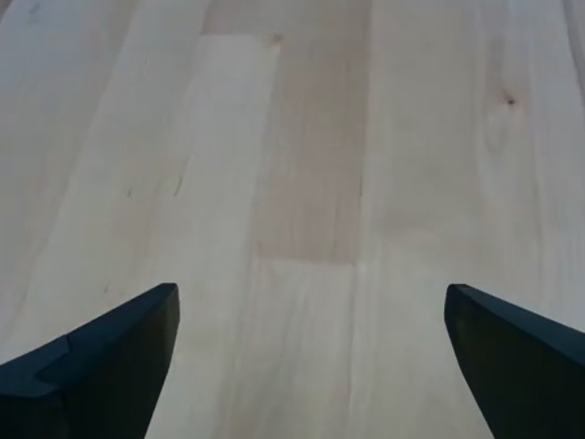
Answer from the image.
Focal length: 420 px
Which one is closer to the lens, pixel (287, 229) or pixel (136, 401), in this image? Pixel (136, 401).
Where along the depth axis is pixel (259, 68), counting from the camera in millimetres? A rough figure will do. 221 millimetres.
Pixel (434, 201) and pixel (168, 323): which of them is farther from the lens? Pixel (434, 201).
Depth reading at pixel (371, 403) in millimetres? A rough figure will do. 147 millimetres.
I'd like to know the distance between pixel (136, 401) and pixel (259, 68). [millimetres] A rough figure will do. 182 millimetres.
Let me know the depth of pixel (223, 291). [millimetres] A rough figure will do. 169 millimetres.
